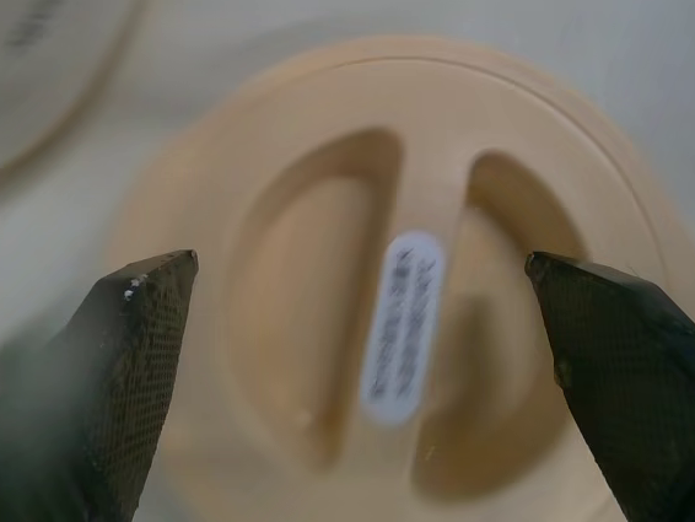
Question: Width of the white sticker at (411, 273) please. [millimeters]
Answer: 12

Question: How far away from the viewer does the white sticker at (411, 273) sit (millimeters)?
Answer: 96

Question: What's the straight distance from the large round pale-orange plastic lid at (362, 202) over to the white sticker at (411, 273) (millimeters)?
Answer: 23

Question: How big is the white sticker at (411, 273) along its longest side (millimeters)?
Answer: 38

